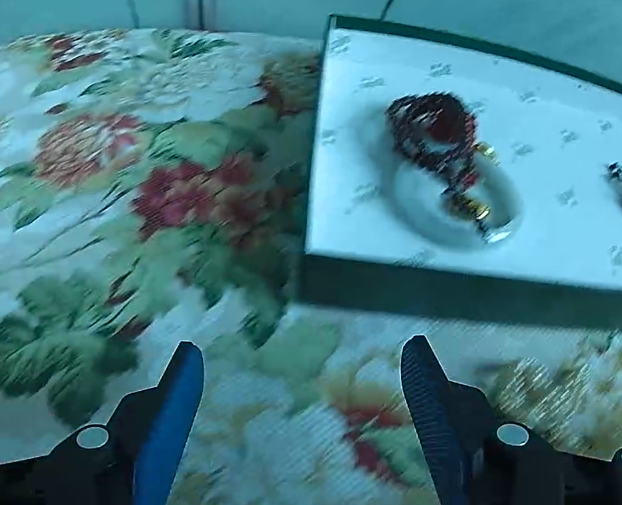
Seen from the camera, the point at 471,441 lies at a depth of 0.076 m.
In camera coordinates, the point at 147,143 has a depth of 0.225 m.
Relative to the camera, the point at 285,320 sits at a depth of 0.169 m.
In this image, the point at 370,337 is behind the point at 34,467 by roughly 0.100 m.
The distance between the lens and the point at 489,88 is 0.294 m.
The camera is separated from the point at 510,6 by 0.304 m.
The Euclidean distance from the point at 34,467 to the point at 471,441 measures 0.086 m.
